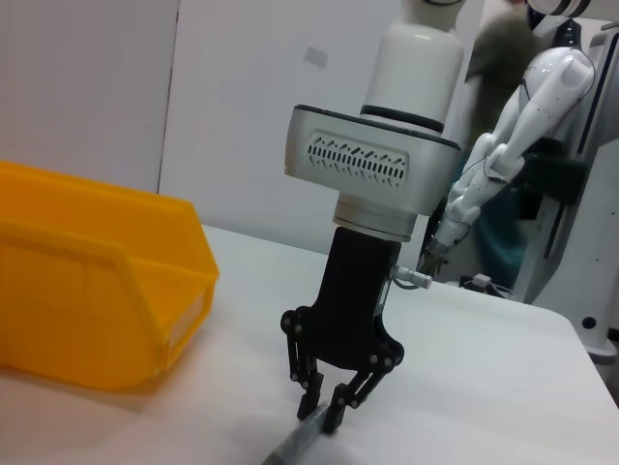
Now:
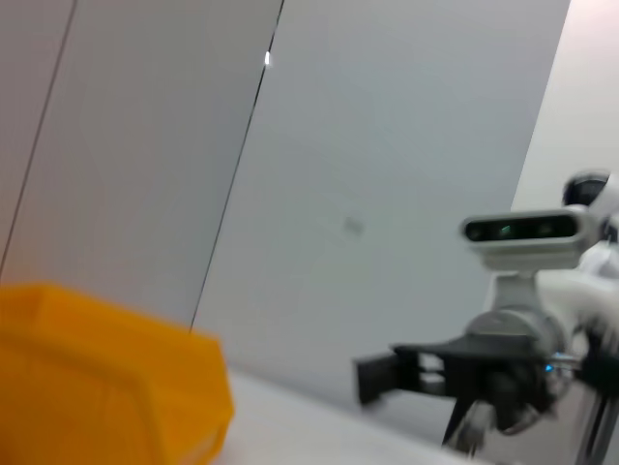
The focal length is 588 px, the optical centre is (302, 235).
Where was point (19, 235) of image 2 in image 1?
out of view
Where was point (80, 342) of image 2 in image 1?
[47, 222]
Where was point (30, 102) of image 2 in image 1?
out of view
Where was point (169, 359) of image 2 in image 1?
[144, 229]
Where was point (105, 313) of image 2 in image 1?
[67, 189]
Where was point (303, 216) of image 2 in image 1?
[258, 58]
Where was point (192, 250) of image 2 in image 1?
[145, 108]
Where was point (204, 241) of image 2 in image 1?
[156, 97]
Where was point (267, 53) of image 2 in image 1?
out of view
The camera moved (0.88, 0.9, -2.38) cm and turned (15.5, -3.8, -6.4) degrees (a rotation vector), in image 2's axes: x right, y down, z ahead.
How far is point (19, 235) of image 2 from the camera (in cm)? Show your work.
In image 1: out of view, so can't triangulate
Depth ≈ 52.3 cm
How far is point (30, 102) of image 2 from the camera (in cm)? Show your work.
In image 1: out of view, so can't triangulate
Depth ≈ 49.4 cm
